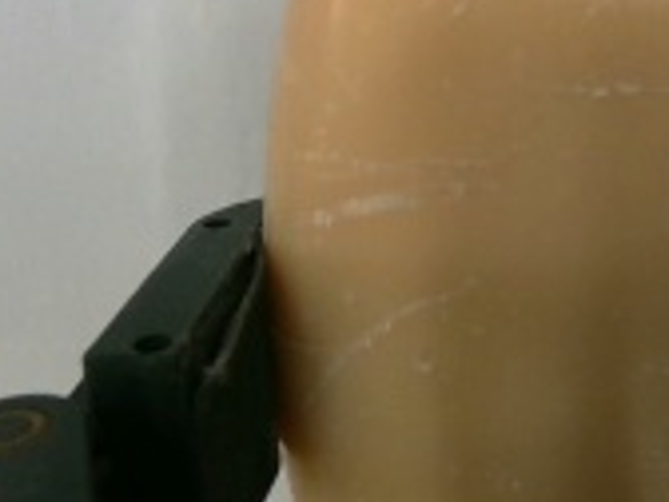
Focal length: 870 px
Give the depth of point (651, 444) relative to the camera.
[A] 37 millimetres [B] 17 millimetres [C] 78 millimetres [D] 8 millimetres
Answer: C
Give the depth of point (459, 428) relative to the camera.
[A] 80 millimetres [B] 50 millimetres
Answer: A
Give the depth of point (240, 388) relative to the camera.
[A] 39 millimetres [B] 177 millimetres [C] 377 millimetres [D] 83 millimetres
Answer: D
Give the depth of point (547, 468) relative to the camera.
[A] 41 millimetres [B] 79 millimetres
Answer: B
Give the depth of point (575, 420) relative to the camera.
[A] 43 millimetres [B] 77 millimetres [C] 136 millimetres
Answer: B
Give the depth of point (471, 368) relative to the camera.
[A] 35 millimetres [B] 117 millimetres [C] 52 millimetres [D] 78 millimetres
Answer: D
